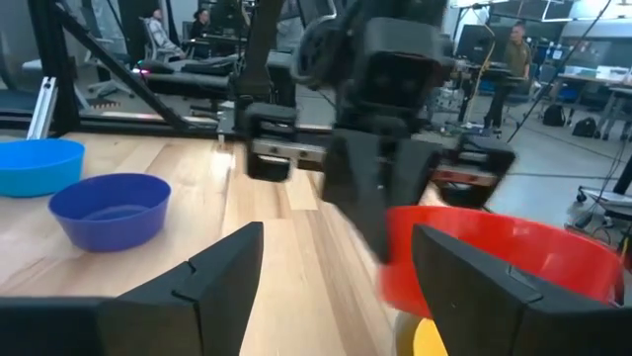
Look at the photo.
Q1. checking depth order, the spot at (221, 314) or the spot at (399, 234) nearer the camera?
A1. the spot at (221, 314)

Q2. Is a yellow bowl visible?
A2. yes

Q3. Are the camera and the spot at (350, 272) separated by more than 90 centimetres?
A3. no

